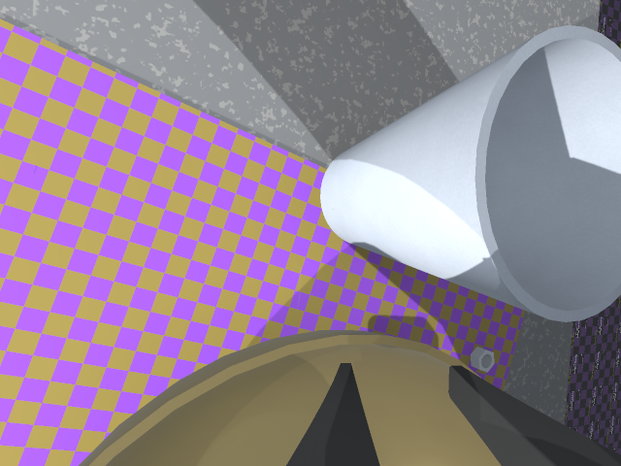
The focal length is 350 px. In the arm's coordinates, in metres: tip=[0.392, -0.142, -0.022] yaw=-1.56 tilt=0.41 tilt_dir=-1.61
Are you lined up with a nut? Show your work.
Nut: pixel (482, 359)
Going straight down, the gripper lands at: (356, 349)
Offset right in the image ≈ 0.116 m
Offset up in the image ≈ -0.035 m
Image right, in the arm's axes = (cos(yaw), sin(yaw)) = (cos(-1.56), sin(-1.56)) = (0.011, -1.000)
Image up, in the arm's axes = (-sin(yaw), cos(yaw)) = (1.000, 0.011)
Move = offset right · image right + offset up · image up = 0.116 · (0.011, -1.000) + (-0.035) · (1.000, 0.011) = (-0.034, -0.116) m
New position = tip + move = (0.392, -0.142) + (-0.034, -0.116) = (0.358, -0.258) m
Length of the move = √((-0.034)² + (-0.116)²) = 0.121 m
Lined up (within 0.02 m)? 0.121 ≥ 0.02, so no
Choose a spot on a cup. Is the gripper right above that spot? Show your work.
Cup: pixel (529, 180)
Going straight down, the gripper lands at: (356, 349)
Offset right in the image ≈ 0.055 m
Offset up in the image ≈ 0.070 m
Image right, in the arm's axes = (cos(yaw), sin(yaw)) = (cos(-1.56), sin(-1.56)) = (0.011, -1.000)
Image up, in the arm's axes = (-sin(yaw), cos(yaw)) = (1.000, 0.011)
Move = offset right · image right + offset up · image up = 0.055 · (0.011, -1.000) + 0.070 · (1.000, 0.011) = (0.071, -0.054) m
New position = tip + move = (0.392, -0.142) + (0.071, -0.054) = (0.463, -0.196) m
Length of the move = √(0.071² + (-0.054)²) = 0.089 m
Lined up (within 0.02 m)? 0.089 ≥ 0.02, so no
